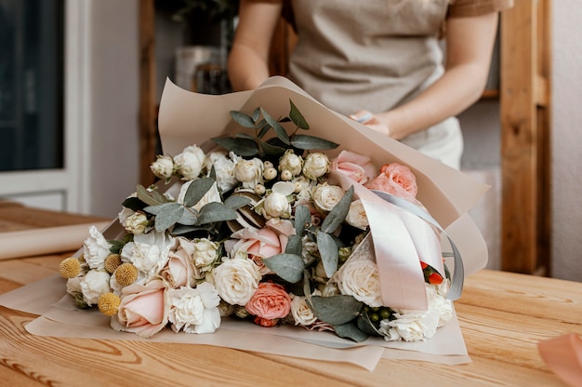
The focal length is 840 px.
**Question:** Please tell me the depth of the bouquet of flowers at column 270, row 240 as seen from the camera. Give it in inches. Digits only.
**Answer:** 35.9

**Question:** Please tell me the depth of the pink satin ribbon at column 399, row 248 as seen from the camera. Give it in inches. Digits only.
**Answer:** 34.1

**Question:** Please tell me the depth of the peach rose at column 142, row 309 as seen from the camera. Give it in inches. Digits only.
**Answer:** 34.5

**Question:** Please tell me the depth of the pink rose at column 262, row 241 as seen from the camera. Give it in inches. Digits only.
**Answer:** 35.9

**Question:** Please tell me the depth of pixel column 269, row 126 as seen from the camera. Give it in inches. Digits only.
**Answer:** 39.6

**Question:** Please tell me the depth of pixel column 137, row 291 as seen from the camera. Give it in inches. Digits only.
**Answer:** 35.0

